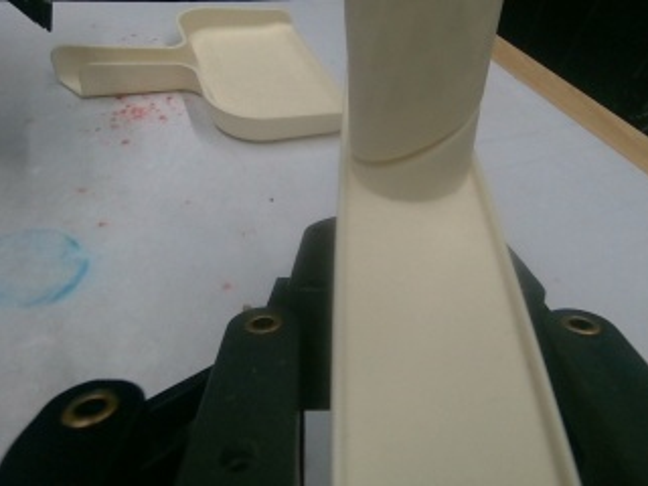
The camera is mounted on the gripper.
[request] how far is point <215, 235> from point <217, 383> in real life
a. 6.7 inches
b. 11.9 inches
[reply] a
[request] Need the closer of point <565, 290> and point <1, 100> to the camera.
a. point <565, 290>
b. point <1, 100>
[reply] a
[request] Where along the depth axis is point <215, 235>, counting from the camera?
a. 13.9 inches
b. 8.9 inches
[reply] b
